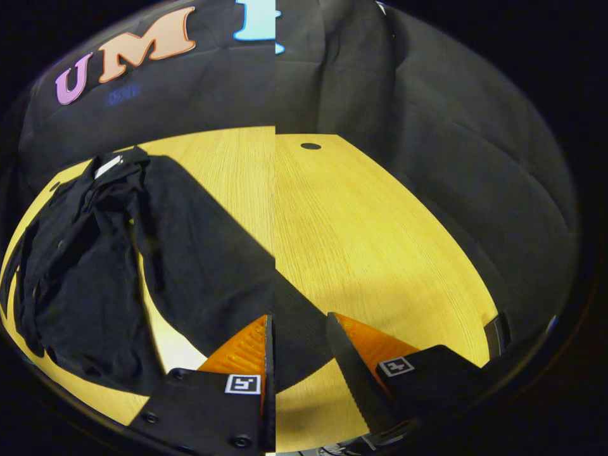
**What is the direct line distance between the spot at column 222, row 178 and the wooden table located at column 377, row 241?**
~27.3 centimetres

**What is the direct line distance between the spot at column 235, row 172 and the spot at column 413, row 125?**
~67.8 centimetres

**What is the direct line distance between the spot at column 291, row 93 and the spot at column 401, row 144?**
~45.3 centimetres

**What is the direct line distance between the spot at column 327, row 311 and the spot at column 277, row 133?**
~63.4 centimetres

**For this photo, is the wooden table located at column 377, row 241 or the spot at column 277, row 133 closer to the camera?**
the wooden table located at column 377, row 241

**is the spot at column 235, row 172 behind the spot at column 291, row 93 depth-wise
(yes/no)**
no

